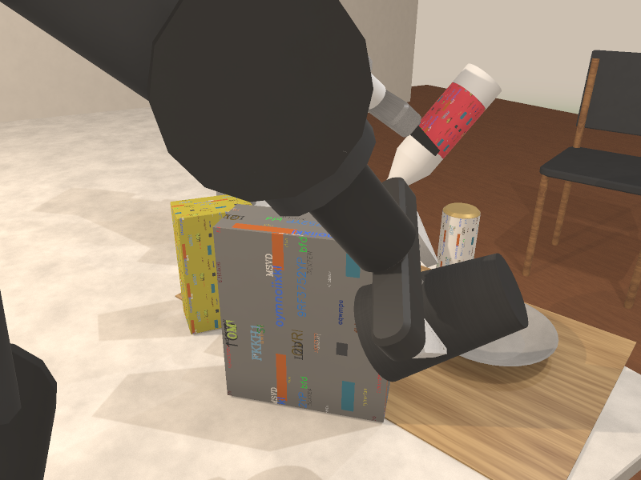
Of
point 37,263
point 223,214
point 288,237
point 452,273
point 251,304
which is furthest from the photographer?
point 37,263

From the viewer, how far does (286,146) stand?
24.3 centimetres

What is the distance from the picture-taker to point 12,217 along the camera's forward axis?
1.054 m

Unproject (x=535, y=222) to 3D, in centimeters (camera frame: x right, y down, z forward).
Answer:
(84.1, -7.1, 203.9)

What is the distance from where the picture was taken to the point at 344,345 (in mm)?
523

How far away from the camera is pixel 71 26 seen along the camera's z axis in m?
0.223

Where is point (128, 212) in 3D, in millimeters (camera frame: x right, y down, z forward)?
(-398, -57, 1082)

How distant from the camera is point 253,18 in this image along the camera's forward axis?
216 millimetres

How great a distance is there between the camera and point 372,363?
39.4 cm

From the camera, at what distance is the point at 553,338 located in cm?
65.7

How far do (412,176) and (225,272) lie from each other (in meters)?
0.501

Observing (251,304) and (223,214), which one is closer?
(251,304)

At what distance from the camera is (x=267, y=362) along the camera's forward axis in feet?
1.823

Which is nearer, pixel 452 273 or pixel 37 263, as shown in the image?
pixel 452 273

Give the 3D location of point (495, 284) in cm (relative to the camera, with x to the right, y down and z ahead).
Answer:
(12.0, 3.0, 35.7)

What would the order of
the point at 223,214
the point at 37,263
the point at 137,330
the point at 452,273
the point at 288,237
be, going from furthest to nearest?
the point at 37,263 > the point at 137,330 > the point at 223,214 > the point at 288,237 > the point at 452,273

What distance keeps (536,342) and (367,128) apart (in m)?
0.491

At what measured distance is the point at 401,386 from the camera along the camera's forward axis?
606mm

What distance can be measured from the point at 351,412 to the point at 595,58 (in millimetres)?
2057

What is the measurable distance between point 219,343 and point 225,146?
0.489 metres

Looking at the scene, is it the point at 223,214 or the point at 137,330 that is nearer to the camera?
the point at 223,214

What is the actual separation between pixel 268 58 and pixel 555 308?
194.6 cm

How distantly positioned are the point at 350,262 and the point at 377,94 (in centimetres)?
41.9
